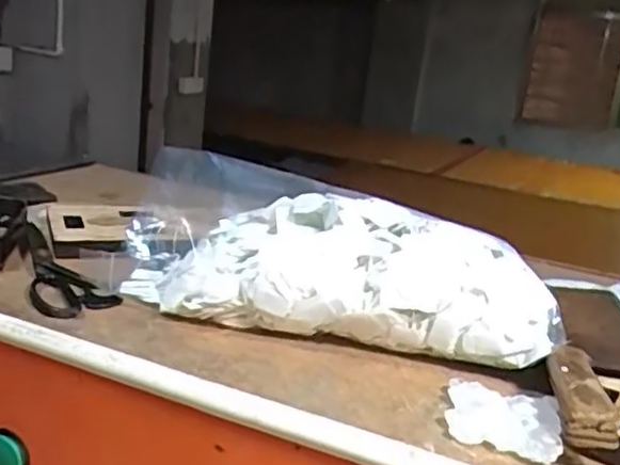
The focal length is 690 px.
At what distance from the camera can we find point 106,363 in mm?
509

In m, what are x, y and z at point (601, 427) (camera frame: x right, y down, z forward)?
(0.185, 0.124, 0.440)

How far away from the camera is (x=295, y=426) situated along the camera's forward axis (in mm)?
465

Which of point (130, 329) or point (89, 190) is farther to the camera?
point (89, 190)

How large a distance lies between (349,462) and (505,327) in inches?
7.15

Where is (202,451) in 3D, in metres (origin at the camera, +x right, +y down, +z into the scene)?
(-0.078, 0.158, 0.494)

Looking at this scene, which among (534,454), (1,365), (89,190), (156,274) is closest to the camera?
(534,454)

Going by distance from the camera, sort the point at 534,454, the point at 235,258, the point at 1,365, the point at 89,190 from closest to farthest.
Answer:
1. the point at 534,454
2. the point at 1,365
3. the point at 235,258
4. the point at 89,190

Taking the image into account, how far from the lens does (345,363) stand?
56.4cm

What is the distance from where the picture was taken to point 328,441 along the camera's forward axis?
0.46 m

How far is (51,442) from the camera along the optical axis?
546 mm

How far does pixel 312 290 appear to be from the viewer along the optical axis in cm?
57.5

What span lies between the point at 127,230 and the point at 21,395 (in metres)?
0.23

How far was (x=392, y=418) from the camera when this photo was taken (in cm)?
49.1

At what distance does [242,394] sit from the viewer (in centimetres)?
48.2

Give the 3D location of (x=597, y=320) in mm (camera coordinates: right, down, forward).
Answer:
(256, 79, 620)

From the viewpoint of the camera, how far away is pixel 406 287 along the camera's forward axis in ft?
1.86

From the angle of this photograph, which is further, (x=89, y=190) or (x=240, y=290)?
(x=89, y=190)

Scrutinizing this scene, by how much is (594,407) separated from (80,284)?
1.437ft

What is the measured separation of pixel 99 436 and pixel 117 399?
41mm

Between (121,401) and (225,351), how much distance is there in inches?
3.57

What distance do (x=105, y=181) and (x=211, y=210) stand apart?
310mm

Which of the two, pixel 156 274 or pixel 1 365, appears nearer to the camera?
pixel 1 365
